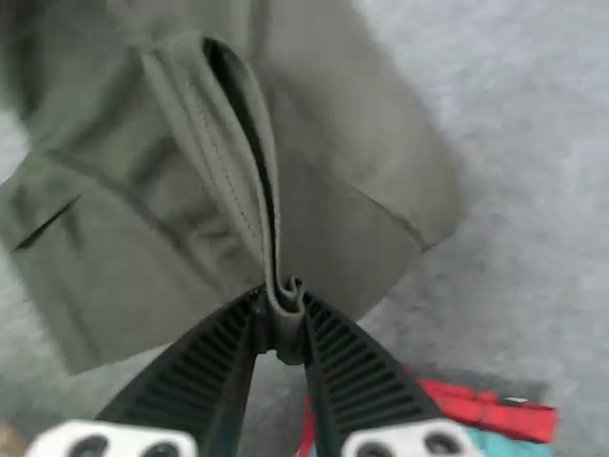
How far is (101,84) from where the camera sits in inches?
8.35

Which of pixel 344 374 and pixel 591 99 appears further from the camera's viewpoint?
pixel 591 99

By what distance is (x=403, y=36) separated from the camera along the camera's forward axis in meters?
0.26

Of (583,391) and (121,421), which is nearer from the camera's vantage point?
(121,421)

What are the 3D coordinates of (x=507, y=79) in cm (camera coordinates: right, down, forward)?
(12.5, -9.7, 27.8)

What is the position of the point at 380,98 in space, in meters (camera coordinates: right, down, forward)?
(0.038, -0.074, 0.243)

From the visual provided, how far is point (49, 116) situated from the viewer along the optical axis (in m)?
0.22

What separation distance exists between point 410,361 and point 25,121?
278 millimetres

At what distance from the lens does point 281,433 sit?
0.30 meters

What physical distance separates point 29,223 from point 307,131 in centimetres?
15.5

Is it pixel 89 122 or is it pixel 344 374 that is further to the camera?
pixel 89 122

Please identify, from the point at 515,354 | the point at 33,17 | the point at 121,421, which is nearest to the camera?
the point at 121,421

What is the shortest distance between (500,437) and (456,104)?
0.698ft

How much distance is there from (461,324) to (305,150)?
0.575ft

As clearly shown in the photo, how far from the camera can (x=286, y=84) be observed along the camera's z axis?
232 millimetres

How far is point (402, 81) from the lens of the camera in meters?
0.26

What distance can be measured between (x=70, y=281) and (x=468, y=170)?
25.2cm

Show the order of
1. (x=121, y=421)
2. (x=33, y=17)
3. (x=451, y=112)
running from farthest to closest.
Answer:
(x=451, y=112)
(x=33, y=17)
(x=121, y=421)

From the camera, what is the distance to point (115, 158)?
223mm

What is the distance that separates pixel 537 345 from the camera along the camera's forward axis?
0.33 m

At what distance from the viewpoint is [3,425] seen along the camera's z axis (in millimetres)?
252

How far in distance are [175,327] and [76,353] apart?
5.7 cm

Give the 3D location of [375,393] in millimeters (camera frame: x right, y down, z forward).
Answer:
(13, 34, 89)
